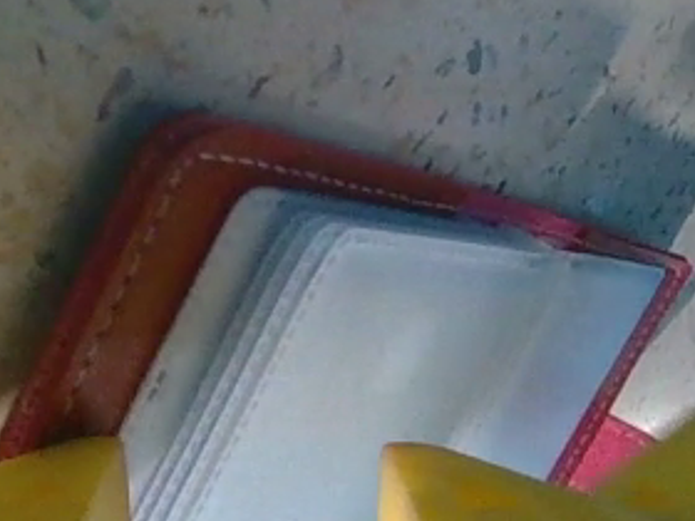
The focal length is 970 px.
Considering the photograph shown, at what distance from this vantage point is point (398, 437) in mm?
134

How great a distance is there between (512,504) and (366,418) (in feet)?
0.145

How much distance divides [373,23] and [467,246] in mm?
32

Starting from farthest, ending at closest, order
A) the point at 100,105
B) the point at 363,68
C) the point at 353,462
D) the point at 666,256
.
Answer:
the point at 666,256 > the point at 353,462 > the point at 363,68 > the point at 100,105

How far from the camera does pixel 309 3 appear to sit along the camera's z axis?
91mm

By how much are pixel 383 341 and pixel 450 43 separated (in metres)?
0.036

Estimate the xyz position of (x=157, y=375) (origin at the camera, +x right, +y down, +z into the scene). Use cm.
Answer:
(-1.8, 1.1, 9.3)

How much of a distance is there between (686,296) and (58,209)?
208mm

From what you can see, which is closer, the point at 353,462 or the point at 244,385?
the point at 244,385

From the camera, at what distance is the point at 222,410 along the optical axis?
3.82 inches

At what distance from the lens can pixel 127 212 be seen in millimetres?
83

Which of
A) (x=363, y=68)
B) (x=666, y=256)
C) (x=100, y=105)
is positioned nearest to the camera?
(x=100, y=105)

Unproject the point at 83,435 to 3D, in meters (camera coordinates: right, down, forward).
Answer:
(-0.025, 0.016, 0.091)

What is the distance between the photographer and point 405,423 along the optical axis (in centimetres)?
13.4

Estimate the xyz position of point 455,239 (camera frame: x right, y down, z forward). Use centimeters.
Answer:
(1.2, -0.3, 11.6)

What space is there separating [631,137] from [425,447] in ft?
0.326

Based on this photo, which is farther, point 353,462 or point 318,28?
point 353,462

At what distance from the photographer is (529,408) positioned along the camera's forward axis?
0.177 meters

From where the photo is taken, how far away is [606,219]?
0.604ft

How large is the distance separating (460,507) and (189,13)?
0.046m

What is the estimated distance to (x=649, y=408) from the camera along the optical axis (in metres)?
0.292

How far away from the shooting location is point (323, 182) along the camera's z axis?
3.99 inches
